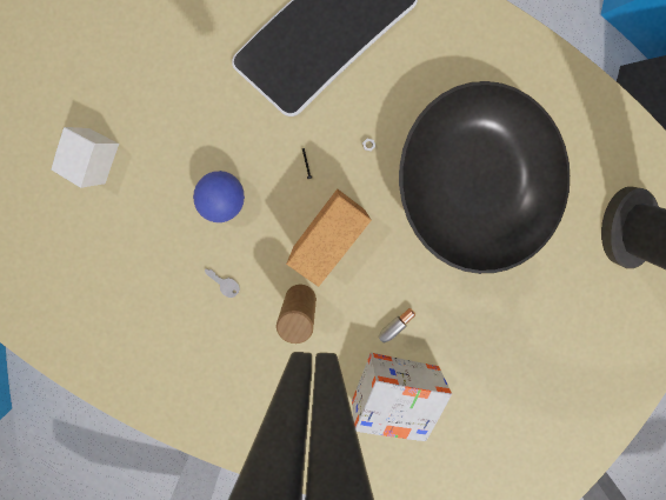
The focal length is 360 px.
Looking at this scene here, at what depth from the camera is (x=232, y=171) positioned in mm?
300

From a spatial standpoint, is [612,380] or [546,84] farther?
[612,380]

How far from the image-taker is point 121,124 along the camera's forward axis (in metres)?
0.287

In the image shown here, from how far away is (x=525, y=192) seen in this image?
0.298m

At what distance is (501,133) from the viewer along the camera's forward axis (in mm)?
287

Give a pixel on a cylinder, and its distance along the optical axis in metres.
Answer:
(297, 314), 0.267 metres

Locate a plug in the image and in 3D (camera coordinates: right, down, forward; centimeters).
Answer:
(395, 326), at (5.8, 7.0, 32.4)

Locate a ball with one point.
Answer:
(219, 197)

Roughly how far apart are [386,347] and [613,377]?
0.336 meters

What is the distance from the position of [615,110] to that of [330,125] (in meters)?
0.307

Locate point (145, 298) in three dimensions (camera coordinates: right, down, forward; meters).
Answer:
(-0.189, 0.050, 0.330)

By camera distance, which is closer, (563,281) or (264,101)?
(264,101)

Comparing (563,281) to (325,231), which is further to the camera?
(563,281)

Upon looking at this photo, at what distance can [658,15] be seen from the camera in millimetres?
714

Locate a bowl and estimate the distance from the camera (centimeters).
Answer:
(484, 177), 29.8 centimeters

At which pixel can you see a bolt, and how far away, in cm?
(306,162), 29.6 cm

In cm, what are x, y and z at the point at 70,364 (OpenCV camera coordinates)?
(-32.8, 14.6, 35.5)

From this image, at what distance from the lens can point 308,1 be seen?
25.5cm

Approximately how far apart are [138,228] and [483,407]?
41.6cm

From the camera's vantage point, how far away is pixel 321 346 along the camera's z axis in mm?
343

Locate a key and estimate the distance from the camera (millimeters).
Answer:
(225, 284), 322 millimeters

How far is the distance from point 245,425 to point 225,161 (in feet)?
0.934

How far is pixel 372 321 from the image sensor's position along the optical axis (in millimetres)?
336
